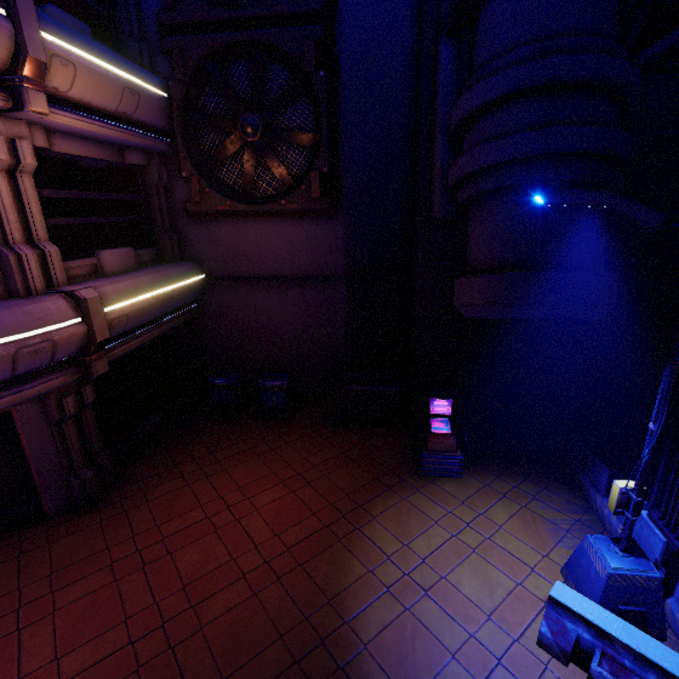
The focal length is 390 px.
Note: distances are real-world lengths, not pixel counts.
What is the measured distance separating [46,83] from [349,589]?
10.1m

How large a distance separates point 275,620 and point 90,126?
32.1 ft

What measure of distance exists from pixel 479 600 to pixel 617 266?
7.25 meters

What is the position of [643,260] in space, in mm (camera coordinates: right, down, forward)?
(6526, -1705, 8224)

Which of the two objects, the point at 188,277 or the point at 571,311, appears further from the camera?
the point at 188,277

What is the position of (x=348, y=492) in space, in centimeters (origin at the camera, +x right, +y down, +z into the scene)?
(21, 344, 867)

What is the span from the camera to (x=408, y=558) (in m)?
6.97

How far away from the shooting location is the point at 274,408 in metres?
12.1

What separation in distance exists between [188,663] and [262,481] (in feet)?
12.7

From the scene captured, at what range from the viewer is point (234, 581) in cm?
667

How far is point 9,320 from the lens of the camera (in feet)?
20.7

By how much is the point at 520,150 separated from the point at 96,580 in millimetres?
9856

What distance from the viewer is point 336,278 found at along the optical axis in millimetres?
11739

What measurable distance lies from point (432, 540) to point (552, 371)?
15.7 feet

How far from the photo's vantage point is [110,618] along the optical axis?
6.12 m

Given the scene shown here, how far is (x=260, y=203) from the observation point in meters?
10.7

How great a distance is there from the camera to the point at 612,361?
8794 mm

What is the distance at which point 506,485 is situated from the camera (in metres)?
8.71

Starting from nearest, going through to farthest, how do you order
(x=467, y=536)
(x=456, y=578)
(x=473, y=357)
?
1. (x=456, y=578)
2. (x=467, y=536)
3. (x=473, y=357)

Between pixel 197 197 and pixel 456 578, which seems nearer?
pixel 456 578

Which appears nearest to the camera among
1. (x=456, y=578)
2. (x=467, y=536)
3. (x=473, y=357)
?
(x=456, y=578)

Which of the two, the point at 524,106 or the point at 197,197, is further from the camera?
the point at 197,197

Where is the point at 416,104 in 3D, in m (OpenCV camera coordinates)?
(2.30, -6.99, 11.60)
